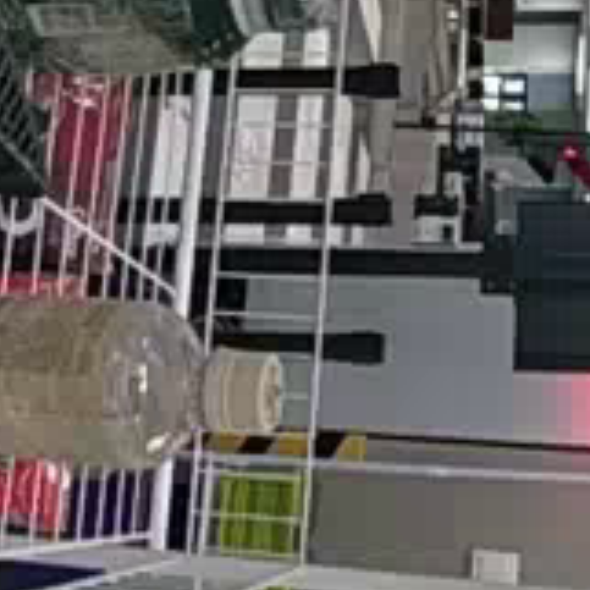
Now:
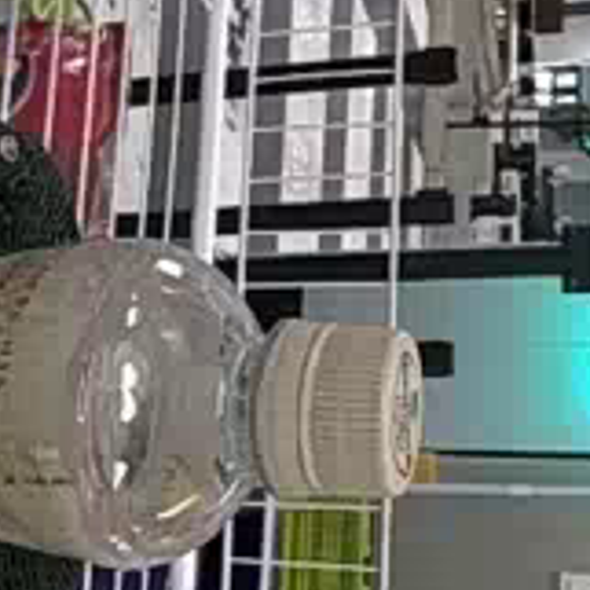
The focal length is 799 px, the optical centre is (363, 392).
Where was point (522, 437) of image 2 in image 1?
[444, 424]
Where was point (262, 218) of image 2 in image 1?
[219, 211]
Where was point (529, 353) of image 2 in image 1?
[455, 347]
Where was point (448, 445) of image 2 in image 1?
[381, 429]
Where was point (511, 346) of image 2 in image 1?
[438, 340]
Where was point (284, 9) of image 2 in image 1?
hidden
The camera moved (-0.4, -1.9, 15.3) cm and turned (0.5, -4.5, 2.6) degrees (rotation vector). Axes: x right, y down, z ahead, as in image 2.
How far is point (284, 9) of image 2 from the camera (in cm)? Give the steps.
Match in image 1: hidden, so can't triangulate
Estimated depth ≈ 305.5 cm
